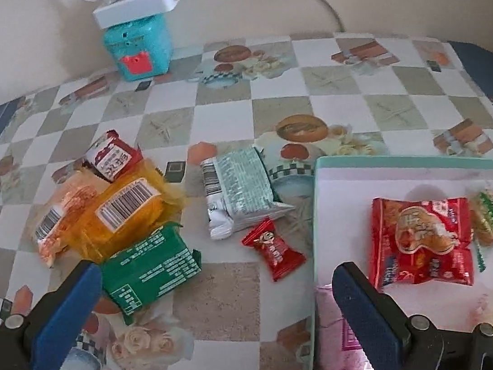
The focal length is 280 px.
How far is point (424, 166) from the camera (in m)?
0.194
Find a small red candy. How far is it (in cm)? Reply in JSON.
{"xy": [273, 248], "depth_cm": 19.3}
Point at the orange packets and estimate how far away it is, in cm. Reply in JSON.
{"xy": [118, 215], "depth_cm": 20.9}
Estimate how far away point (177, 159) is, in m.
0.277
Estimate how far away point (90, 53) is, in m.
0.411
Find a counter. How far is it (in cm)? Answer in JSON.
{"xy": [340, 87], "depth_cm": 29.4}
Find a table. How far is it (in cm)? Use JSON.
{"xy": [300, 296], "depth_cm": 18.2}
